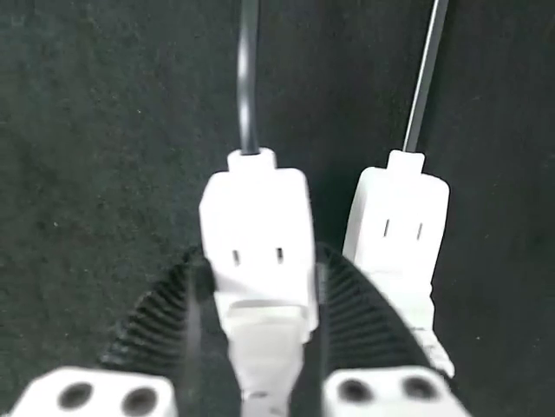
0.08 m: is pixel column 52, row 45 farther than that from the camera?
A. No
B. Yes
B

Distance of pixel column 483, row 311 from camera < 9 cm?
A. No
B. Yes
A

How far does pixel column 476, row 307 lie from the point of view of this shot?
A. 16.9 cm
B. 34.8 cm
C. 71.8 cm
A

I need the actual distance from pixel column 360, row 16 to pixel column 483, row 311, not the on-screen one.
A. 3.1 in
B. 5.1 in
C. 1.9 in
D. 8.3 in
B

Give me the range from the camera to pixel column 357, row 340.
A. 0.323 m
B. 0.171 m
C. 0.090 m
C

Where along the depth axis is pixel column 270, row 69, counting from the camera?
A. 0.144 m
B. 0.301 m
A

